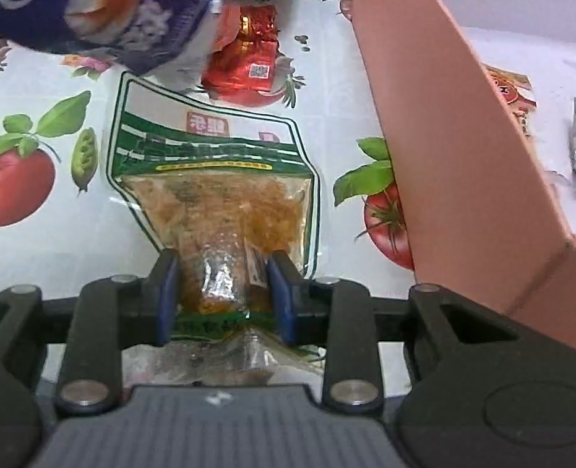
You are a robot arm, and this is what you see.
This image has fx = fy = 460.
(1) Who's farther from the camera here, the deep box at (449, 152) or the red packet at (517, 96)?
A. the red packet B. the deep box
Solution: A
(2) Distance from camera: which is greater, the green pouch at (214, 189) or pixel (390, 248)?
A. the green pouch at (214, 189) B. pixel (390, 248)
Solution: B
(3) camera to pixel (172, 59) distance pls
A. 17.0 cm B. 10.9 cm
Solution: A
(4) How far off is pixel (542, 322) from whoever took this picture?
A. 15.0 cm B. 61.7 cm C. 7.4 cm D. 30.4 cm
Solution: A
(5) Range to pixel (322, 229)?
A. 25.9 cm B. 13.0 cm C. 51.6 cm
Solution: A
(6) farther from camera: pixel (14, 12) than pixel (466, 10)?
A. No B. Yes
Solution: A
